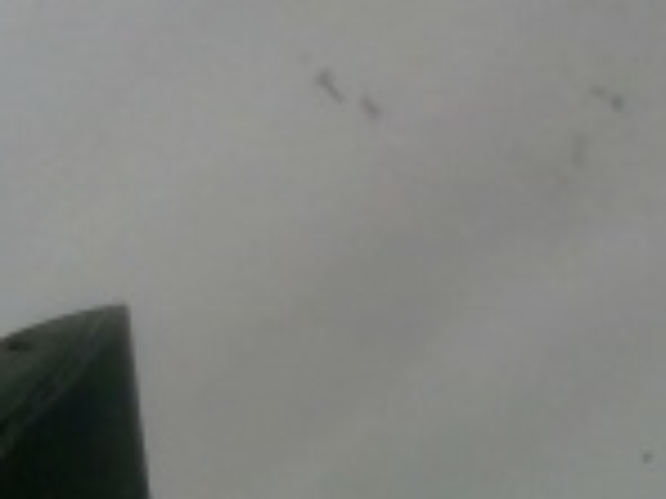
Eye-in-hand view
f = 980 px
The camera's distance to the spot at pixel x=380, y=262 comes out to 8.5 in.
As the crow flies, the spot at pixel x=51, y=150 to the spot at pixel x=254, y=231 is 1.8 in.
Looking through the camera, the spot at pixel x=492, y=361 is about 8.5 in away.
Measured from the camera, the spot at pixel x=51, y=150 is 8.7 in away.
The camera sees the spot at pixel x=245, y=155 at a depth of 8.5 in.
